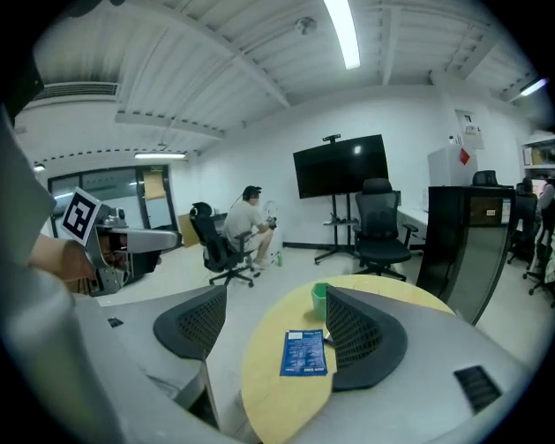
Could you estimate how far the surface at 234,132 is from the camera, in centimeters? 430.6 centimeters
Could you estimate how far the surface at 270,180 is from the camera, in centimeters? 393.1 centimeters
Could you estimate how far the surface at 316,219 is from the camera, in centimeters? 346.6 centimeters
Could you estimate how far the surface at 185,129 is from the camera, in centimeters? 323.3 centimeters
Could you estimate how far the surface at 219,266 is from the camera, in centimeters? 191.7 centimeters
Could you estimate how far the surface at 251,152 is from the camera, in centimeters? 408.5 centimeters
